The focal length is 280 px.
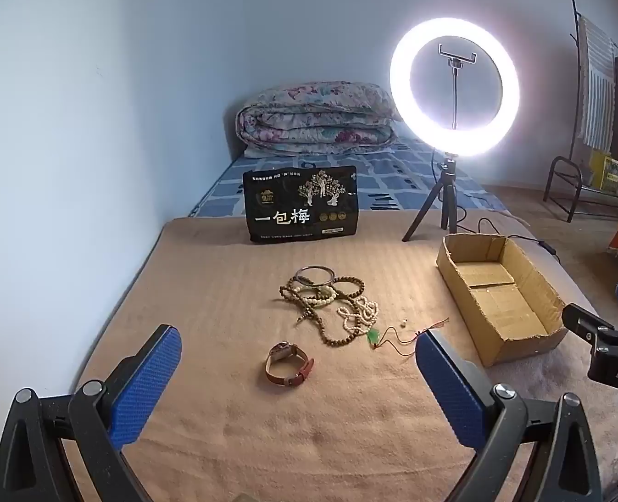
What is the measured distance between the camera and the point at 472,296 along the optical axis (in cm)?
35.6

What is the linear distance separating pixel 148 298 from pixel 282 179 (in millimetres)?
351

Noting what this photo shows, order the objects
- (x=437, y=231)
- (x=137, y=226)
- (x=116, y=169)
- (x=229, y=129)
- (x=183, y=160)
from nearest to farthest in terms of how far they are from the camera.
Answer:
(x=116, y=169) < (x=137, y=226) < (x=437, y=231) < (x=183, y=160) < (x=229, y=129)

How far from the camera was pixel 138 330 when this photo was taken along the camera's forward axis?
39.5cm

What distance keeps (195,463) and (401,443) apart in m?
0.235

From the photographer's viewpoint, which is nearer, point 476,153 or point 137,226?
point 476,153

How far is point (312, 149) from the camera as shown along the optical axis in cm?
120.3

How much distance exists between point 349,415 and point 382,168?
959mm

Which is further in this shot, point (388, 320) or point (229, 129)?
point (229, 129)

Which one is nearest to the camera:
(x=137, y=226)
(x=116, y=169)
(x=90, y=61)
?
(x=90, y=61)

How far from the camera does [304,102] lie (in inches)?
42.11

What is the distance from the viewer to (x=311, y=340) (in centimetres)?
39.4

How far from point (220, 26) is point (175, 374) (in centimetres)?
132.4

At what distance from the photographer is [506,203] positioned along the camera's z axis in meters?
1.515

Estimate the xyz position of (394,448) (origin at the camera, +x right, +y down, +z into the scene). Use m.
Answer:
(0.099, 0.221, 0.250)

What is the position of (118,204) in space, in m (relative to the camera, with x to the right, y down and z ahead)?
(-0.377, -0.092, 0.464)

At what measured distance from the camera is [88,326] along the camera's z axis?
1.184ft

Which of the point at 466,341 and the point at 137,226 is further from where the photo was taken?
the point at 137,226

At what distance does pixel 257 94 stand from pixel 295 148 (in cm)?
30.5

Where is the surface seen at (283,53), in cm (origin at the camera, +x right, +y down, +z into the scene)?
(-13.5, -114.0, 134.1)

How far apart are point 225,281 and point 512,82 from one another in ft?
2.178

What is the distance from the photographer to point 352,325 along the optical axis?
0.413 m

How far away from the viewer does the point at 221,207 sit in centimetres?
81.3
